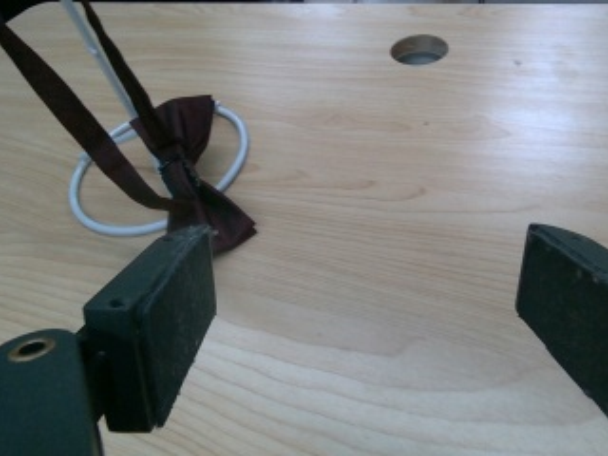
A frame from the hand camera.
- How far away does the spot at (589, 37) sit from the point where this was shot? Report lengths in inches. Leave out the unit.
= 12.2
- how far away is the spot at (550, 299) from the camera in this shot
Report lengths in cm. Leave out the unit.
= 8.4
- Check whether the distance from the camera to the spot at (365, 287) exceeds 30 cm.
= nope
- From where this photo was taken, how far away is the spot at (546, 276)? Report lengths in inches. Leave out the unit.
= 3.3
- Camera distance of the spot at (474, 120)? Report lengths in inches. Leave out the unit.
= 11.0
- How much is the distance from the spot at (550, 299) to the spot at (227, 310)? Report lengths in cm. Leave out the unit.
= 17.5
